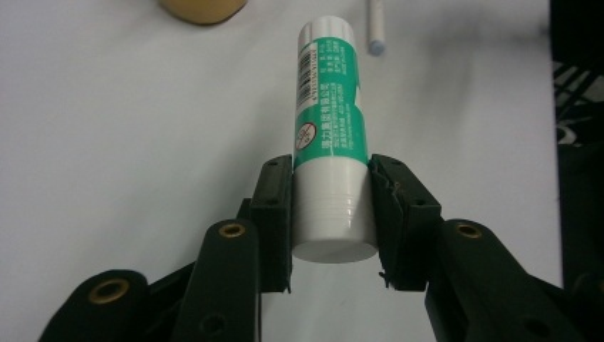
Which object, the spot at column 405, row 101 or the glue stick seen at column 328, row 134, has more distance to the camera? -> The spot at column 405, row 101.
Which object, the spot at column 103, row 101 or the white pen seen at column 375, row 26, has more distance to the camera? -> The white pen seen at column 375, row 26.
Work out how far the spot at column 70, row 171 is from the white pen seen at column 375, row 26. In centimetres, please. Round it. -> Roughly 25 cm.
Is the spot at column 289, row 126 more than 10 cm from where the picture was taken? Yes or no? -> Yes.
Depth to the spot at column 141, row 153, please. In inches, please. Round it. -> Roughly 7 in.
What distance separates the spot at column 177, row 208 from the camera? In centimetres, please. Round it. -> Roughly 17 cm.
